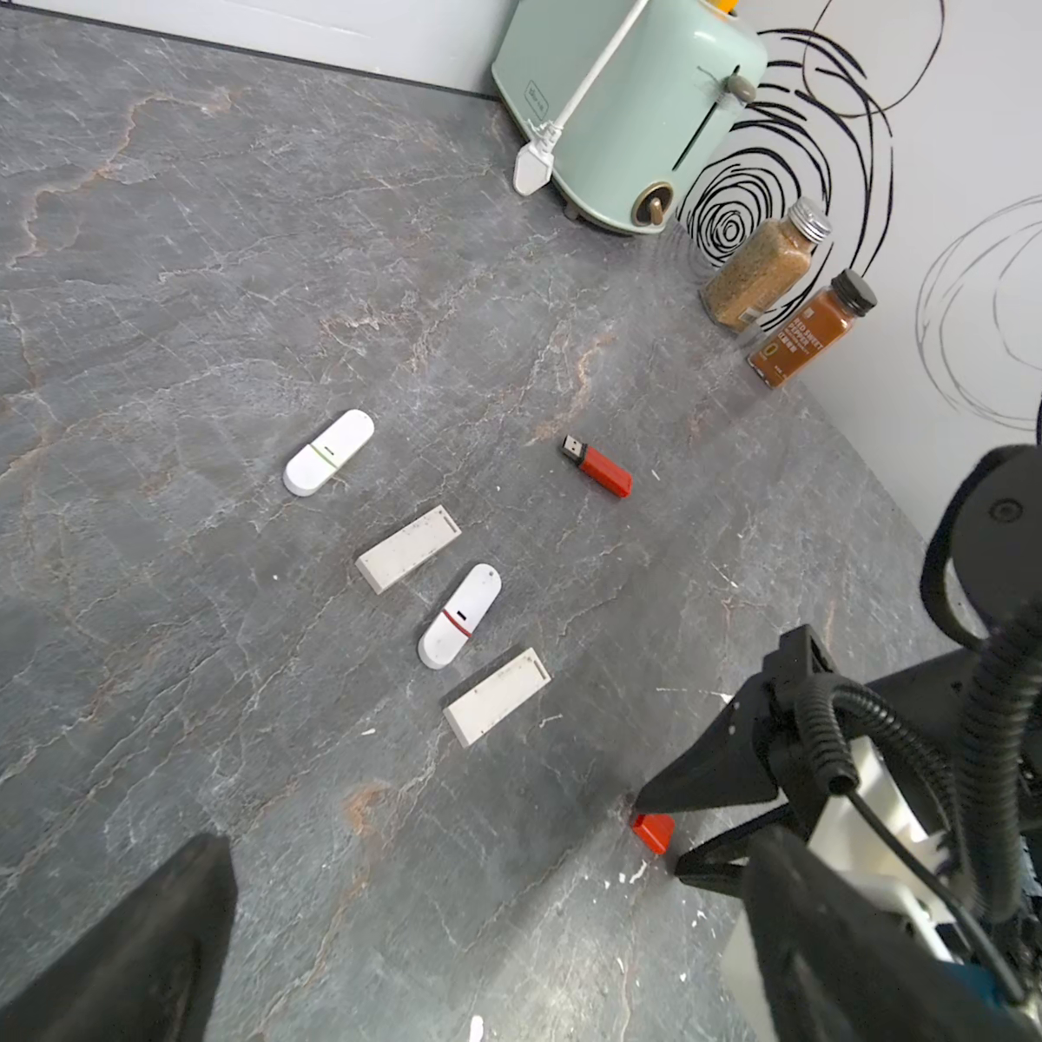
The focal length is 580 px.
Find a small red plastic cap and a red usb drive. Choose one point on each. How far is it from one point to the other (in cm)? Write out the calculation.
Small red plastic cap: pixel (651, 827), depth: about 27.5 cm
Red usb drive: pixel (610, 475), depth: about 38.3 cm
Offset in the image plane: about 16.4 cm
Depth offset = 38.3 - 27.5 = 10.8 cm
Distance = sqrt(offset in the image plane^2 + depth offset^2) = sqrt(16.4^2 + 10.8^2) = 19.6 cm
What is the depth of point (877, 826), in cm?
17.7
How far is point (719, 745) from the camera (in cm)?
24.6
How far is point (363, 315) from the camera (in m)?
0.346
